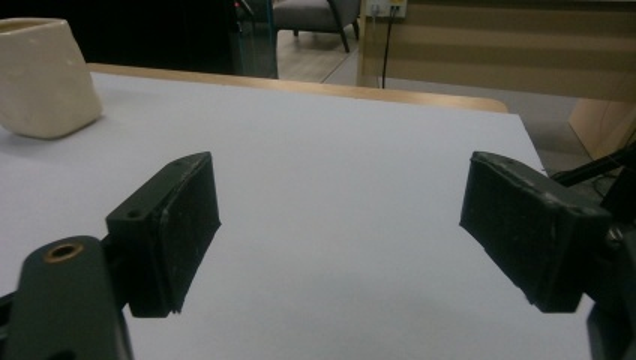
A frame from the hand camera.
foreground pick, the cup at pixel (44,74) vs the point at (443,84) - the cup at pixel (44,74)
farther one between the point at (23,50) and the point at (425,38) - the point at (425,38)
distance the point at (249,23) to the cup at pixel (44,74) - 1.60 m
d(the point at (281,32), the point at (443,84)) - 3.01 m
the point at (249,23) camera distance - 1.74 m
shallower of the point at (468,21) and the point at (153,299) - the point at (153,299)
